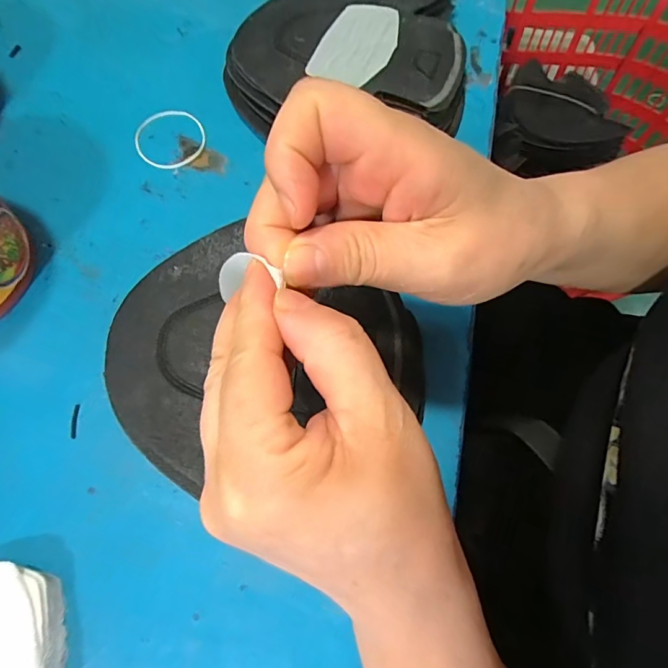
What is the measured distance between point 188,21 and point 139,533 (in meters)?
0.408

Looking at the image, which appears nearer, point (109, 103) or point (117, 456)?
point (117, 456)

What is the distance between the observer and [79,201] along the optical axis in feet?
1.047

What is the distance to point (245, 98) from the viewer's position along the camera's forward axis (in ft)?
1.090

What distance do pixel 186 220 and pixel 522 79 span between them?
0.652m

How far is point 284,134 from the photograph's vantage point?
0.138 m

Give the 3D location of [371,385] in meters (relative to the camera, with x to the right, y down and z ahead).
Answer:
(0.012, 0.016, 0.137)

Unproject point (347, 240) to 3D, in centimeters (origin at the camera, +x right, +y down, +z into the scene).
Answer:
(0.5, -3.2, 15.4)

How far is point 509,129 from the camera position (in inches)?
24.81

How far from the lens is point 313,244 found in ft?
0.504

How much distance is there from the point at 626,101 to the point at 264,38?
719 mm

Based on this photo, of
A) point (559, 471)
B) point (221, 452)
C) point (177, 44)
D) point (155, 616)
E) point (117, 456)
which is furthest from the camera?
point (177, 44)

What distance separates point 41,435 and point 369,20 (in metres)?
0.369

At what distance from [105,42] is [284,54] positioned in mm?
168

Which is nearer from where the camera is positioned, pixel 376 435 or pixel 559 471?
pixel 376 435

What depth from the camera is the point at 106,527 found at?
249mm

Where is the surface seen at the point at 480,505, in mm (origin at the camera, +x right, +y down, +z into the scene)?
(109, 128, 330)

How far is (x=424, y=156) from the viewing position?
0.142 metres

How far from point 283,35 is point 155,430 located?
30.4 cm

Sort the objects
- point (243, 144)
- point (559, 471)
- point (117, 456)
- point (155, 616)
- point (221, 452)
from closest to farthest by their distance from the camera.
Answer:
point (221, 452) → point (155, 616) → point (117, 456) → point (559, 471) → point (243, 144)

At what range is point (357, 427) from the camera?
133 millimetres

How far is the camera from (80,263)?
0.994 feet
